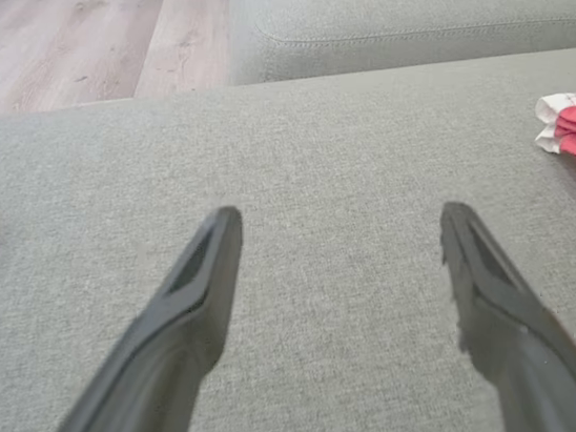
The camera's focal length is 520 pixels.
depth from camera for the point at <275, 266>
(A) 50.6 centimeters (B) 108.3 centimeters (C) 23.6 centimeters
C
From where this photo was taken, how far away is the point at <467, 400>?
(A) 27.3 centimeters (B) 18.1 centimeters
B
What's the as-the-crow-flies distance from the point at <272, 250> to the point at <75, 185>?
(A) 13.3 centimeters (B) 20.5 centimeters (C) 31.4 centimeters
A
